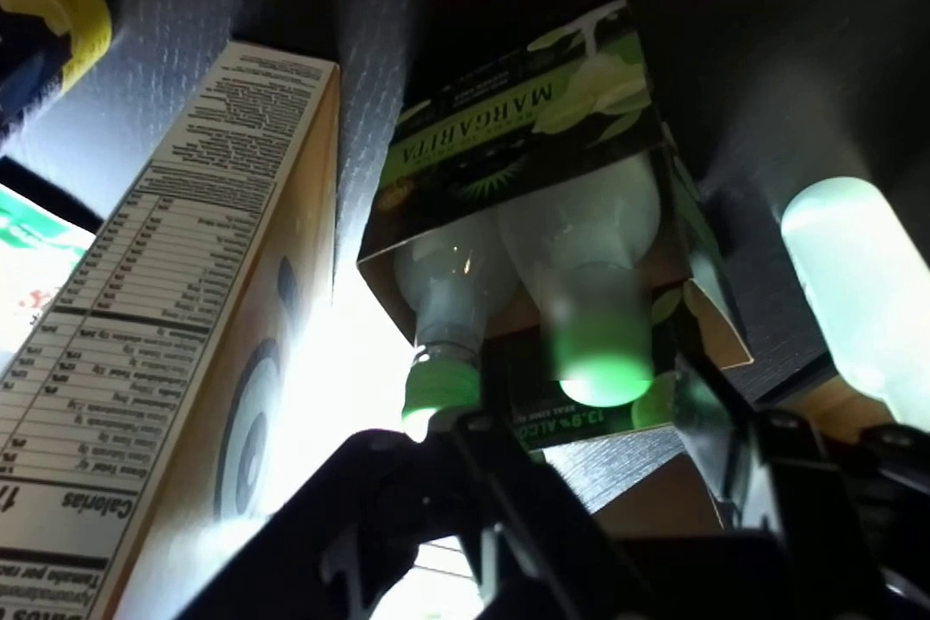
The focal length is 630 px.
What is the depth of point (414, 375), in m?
0.192
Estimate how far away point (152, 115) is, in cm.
30.2
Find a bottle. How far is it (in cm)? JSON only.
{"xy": [578, 226], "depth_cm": 19.4}
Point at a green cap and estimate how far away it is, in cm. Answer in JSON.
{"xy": [601, 343], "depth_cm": 16.6}
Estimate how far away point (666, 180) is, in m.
0.213
